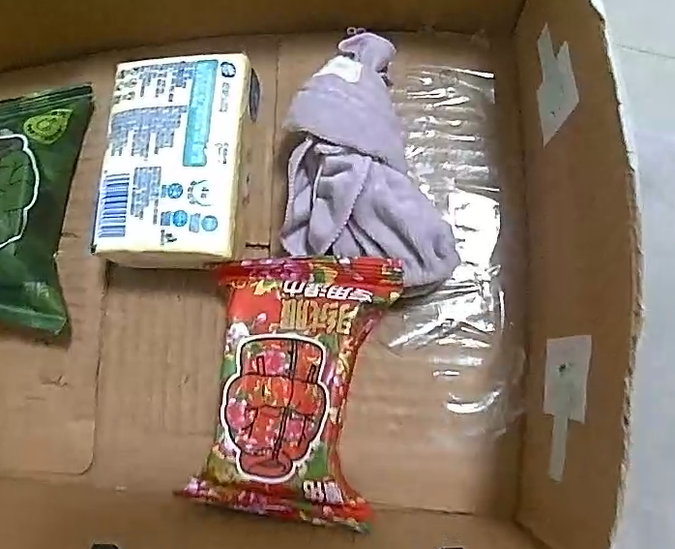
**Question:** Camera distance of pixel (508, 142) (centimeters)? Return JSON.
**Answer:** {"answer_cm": 26.5}

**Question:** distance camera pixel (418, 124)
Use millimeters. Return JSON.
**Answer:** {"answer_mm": 270}

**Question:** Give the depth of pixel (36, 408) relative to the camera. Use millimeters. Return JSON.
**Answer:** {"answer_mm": 256}

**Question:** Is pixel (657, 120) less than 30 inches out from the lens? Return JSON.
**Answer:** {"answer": true}

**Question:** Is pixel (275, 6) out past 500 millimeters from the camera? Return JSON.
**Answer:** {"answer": false}

